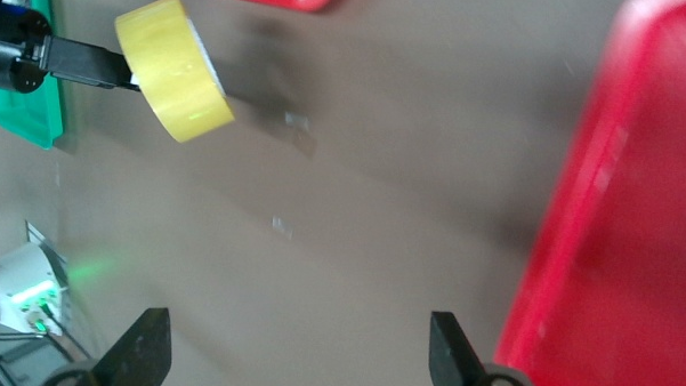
Input: What translation, sideways and vertical only, points the jaws at the tape near (177, 65)?
Output: 4.1 inches left; 4.3 inches up
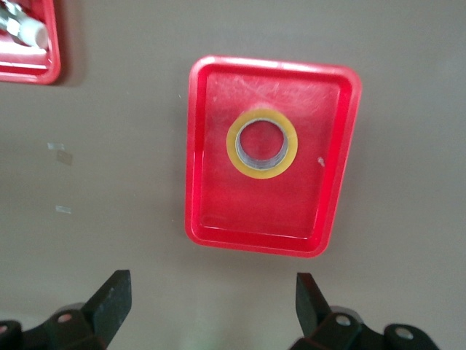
Input: What translation, sideways and vertical only, points the jaws at the tape near (261, 144)?
Output: 2.4 inches right; 3.0 inches up
